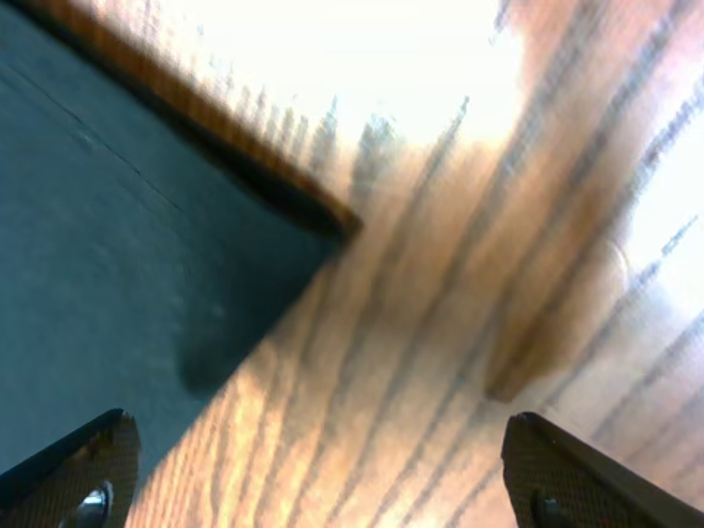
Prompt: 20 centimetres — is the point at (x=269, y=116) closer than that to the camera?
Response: yep

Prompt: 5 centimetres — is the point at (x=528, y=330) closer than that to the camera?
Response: nope

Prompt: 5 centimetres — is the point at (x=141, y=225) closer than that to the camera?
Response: nope

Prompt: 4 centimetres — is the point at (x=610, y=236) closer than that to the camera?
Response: nope

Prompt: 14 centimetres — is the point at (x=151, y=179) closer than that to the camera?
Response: yep

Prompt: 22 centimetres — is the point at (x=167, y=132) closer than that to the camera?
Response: yep

